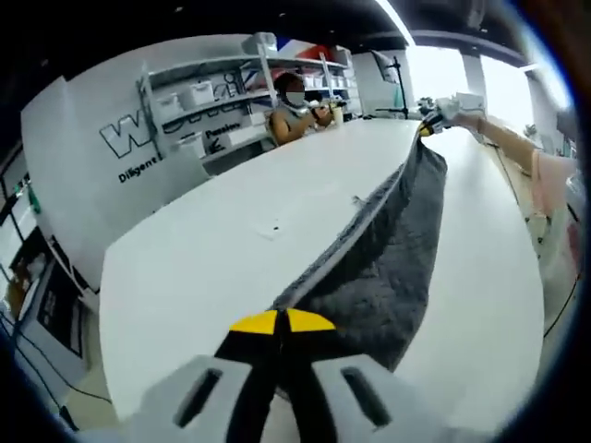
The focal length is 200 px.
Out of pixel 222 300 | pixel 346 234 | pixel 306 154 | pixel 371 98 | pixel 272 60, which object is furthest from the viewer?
pixel 371 98

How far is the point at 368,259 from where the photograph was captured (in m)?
0.262

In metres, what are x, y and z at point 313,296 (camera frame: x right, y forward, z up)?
(0.027, 0.221, -0.090)

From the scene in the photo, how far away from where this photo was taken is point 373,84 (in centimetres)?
432.0

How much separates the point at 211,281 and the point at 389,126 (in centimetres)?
153.5

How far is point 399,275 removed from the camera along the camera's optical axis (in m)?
0.228

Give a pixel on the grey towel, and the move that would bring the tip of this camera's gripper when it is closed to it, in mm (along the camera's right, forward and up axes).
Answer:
(388, 268), offset (139, 120, -15)

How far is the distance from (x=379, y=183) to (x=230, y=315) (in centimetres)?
47.4

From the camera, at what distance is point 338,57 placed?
396.9 cm

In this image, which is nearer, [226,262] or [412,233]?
[412,233]

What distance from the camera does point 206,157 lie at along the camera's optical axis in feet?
6.231

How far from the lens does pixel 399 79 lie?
1.540m

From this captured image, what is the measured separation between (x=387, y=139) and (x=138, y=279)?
3.904 ft

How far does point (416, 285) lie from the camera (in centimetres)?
20.9

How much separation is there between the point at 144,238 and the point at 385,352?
701 millimetres

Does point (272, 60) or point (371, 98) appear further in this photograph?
point (371, 98)

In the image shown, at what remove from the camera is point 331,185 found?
53.1 cm

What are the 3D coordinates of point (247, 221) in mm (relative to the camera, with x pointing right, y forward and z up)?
(-105, 462, 2)
